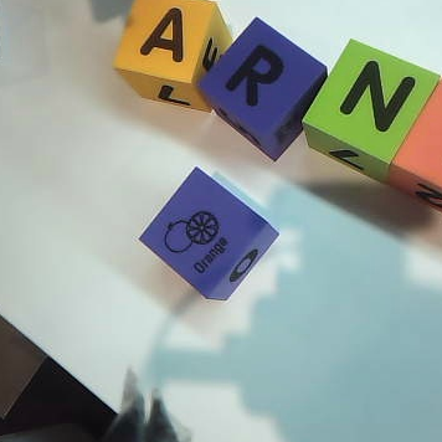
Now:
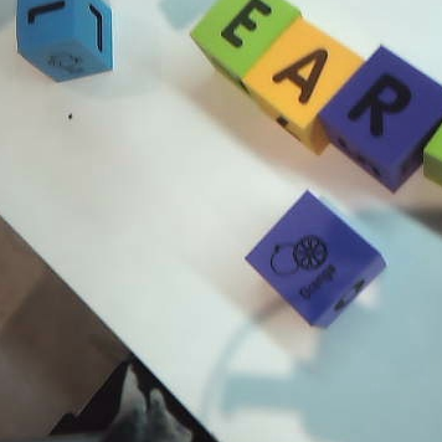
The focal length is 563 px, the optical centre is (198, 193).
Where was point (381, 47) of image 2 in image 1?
[256, 19]
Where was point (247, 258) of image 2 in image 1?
[141, 239]
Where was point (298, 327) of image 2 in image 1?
[197, 302]
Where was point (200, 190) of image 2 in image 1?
[96, 175]
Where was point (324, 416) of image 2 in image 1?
[230, 386]
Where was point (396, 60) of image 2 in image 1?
[269, 31]
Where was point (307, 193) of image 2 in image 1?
[196, 169]
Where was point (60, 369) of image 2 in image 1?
out of view
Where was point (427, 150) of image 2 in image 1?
[305, 120]
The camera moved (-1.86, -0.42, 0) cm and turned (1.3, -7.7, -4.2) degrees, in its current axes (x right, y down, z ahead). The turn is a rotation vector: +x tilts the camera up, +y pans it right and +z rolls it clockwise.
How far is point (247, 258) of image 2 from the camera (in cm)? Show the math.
Same point in image 1: (141, 239)
Lens distortion: small
Without the rotation = (141, 239) rotated by (-1.3, 7.7, 4.2) degrees = (213, 250)
Disparity in x = 213 - 247 = -34 px
Pixels from centre = 213 - 198 = 15 px
Depth = (focal length × move right - pixels from centre × move ahead) / disparity = (563 × (-1.86) - 15 × 0) / (-34) = (-1047.18 - 0) / (-34) = -1047.18 / (-34) = 30.8 cm
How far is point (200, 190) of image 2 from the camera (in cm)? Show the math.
Same point in image 1: (96, 175)
Lens distortion: small
Without the rotation = (96, 175) rotated by (-1.3, 7.7, 4.2) degrees = (174, 183)
Disparity in x = 174 - 200 = -26 px
Pixels from centre = 174 - 198 = -24 px
Depth = (focal length × move right - pixels from centre × move ahead) / disparity = (563 × (-1.86) - (-24) × 0) / (-26) = (-1047.18 - 0) / (-26) = -1047.18 / (-26) = 40.3 cm
